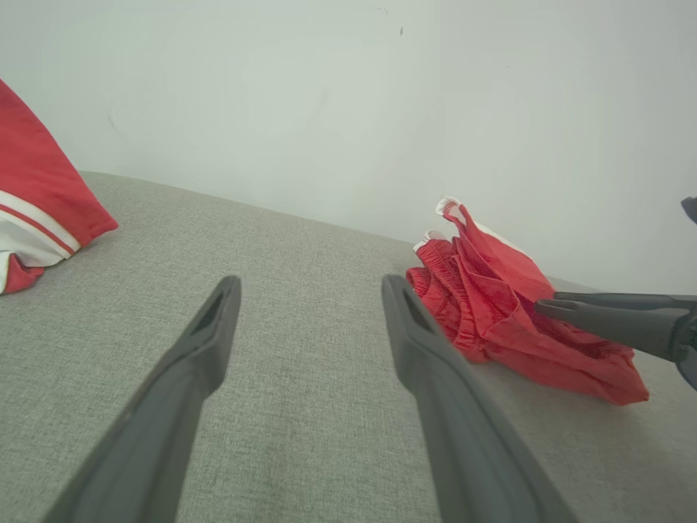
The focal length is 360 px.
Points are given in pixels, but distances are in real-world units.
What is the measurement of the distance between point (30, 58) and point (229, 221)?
446 millimetres

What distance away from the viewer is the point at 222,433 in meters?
0.177

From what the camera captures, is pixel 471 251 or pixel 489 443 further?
pixel 471 251

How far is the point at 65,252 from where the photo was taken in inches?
9.57

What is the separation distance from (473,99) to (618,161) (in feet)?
0.913

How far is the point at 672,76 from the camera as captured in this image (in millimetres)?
569

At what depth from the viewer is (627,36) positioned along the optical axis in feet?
1.772

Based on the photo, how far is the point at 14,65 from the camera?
18.46 inches

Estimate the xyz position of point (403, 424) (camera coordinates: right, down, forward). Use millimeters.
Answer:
(34, 100, 215)

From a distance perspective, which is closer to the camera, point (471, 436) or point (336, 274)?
point (471, 436)

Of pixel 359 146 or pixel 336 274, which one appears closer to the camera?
pixel 336 274

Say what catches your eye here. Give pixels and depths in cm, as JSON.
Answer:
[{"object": "garment", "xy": [494, 290], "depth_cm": 27.7}]

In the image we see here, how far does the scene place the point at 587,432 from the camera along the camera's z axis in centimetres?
25.8

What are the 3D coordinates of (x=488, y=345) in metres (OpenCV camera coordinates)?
(0.101, 0.061, 0.264)

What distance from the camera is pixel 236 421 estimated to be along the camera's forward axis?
0.605 feet

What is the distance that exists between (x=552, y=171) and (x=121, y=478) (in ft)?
2.322

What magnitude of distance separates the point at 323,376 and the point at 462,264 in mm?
147

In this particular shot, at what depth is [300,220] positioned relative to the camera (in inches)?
17.75
